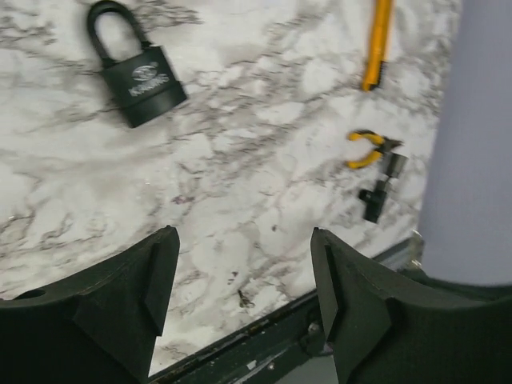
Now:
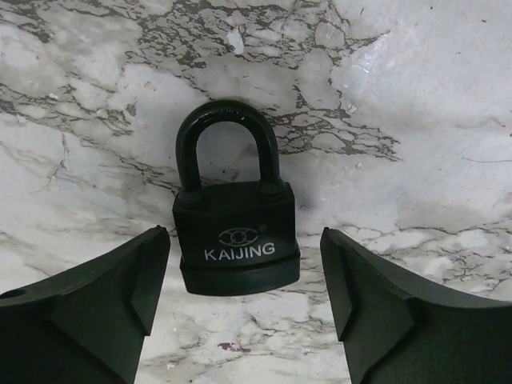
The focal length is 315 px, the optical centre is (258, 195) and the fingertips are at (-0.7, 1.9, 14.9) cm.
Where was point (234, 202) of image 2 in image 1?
[132, 56]
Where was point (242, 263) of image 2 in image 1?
[153, 92]
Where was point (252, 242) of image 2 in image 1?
[154, 74]
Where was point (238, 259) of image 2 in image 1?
[150, 89]
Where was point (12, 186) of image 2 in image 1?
out of view
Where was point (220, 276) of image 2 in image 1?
[145, 104]
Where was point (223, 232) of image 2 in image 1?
[133, 71]
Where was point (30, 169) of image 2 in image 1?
out of view
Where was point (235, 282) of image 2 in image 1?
[156, 106]
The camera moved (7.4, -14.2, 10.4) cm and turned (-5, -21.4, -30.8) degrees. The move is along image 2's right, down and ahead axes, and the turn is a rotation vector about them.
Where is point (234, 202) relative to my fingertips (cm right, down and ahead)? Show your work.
Match in image 1: (132, 56)
Lens distortion: small
Corrected for the turn = (132, 56) rotated by (5, 21.4, 30.8) degrees = (343, 12)
Parallax in y = 12 - 202 = -190 px
Pixels from centre = 12 - 195 = -183 px
Depth = (focal length * move down - pixels from centre * move ahead) / parallax = (315 * (-14.2) - (-183) * 10.4) / (-190) = (-4473 - (-1903.2)) / (-190) = -2569.8 / (-190) = 13.5 cm
Right of the camera = (x - centre x) * depth / focal length = (234 - 258) * 13.5 / 315 = -1.0 cm
Down from the camera = (y - centre y) * depth / focal length = (202 - 195) * 13.5 / 315 = 0.3 cm
Offset = (right, down, depth) - fingertips = (-1.0, 0.3, 13.5) - (-0.7, 1.9, 14.9) = (-0.3, -1.6, -1.4) cm
Is that point where the fingertips would close? no
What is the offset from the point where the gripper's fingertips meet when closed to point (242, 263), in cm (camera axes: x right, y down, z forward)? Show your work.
Match in image 1: (153, 92)
Lens distortion: small
Corrected for the turn = (153, 92) rotated by (5, 21.4, 30.8) degrees = (343, 55)
Parallax in y = 55 - 263 = -208 px
Pixels from centre = 55 - 195 = -140 px
Depth = (focal length * move down - pixels from centre * move ahead) / parallax = (315 * (-14.2) - (-140) * 10.4) / (-208) = (-4473 - (-1456)) / (-208) = -3017 / (-208) = 14.5 cm
Right of the camera = (x - centre x) * depth / focal length = (242 - 258) * 14.5 / 315 = -0.7 cm
Down from the camera = (y - centre y) * depth / focal length = (263 - 195) * 14.5 / 315 = 3.1 cm
Offset = (right, down, depth) - fingertips = (-0.7, 3.1, 14.5) - (-0.7, 1.9, 14.9) = (0.0, 1.2, -0.4) cm
Is that point where the fingertips would close? yes
